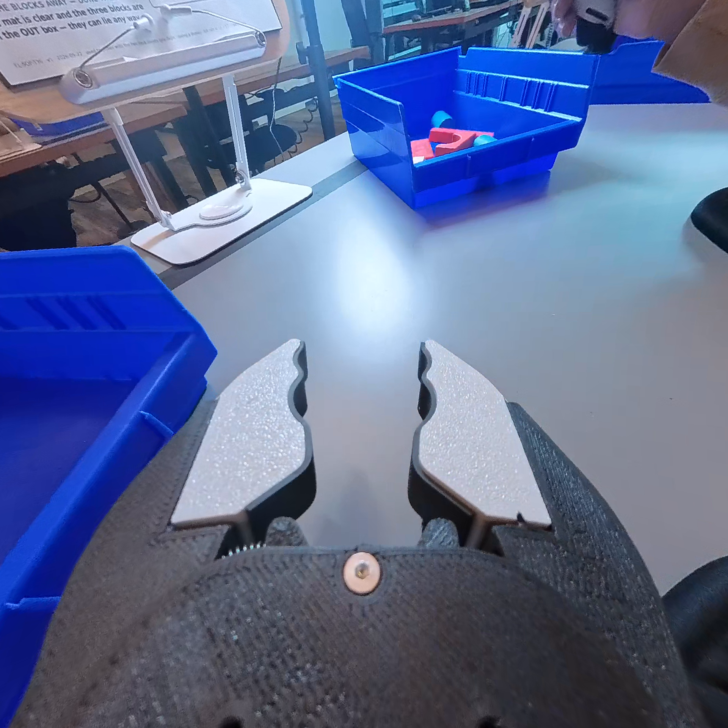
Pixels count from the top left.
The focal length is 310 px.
**Question:** Estimate the real-world distance between the point at (560,352) and the point at (368,160). In cm, please.
**Answer:** The distance separating the point at (560,352) and the point at (368,160) is roughly 41.1 centimetres.

**Question:** What is the depth value of the point at (261,281) (cm)?
**Answer:** The camera depth at the point at (261,281) is 31.1 centimetres.

**Question:** The point at (368,160) or the point at (77,437): which one is nearer the camera?
**Answer:** The nearer to the camera, of the point at (368,160) and the point at (77,437), is the point at (77,437).

**Question:** Which has more distance from the camera: the point at (520,341) or the point at (724,592)?
**Answer:** Between the point at (520,341) and the point at (724,592), the one that lies farther from the camera is the point at (520,341).

**Question:** What's the range from the camera to the point at (616,664) (cm)?
**Answer:** The camera's distance to the point at (616,664) comes out to 4.1 centimetres.

**Question:** How much is the distance from the point at (77,437) to the point at (616,664) (cm)?
**Answer:** In the real scene, the point at (77,437) and the point at (616,664) are separated by 28.8 centimetres, point to point.

